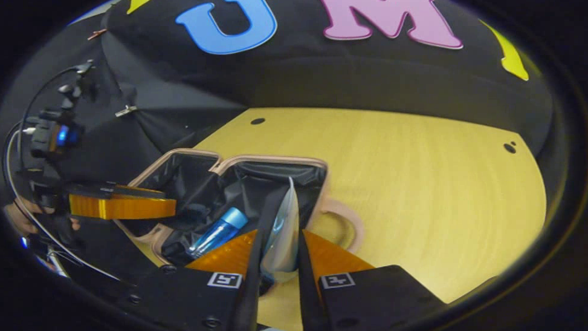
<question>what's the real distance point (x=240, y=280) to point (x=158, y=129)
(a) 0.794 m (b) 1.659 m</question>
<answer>a</answer>
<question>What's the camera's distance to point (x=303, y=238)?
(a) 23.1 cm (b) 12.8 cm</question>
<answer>b</answer>
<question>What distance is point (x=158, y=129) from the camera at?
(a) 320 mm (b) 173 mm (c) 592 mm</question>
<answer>c</answer>
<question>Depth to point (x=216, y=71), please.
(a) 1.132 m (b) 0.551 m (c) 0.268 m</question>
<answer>b</answer>
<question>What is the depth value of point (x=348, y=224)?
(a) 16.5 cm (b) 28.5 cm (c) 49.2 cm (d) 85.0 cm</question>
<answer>b</answer>
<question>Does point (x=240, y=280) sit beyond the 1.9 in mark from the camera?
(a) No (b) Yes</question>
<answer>b</answer>
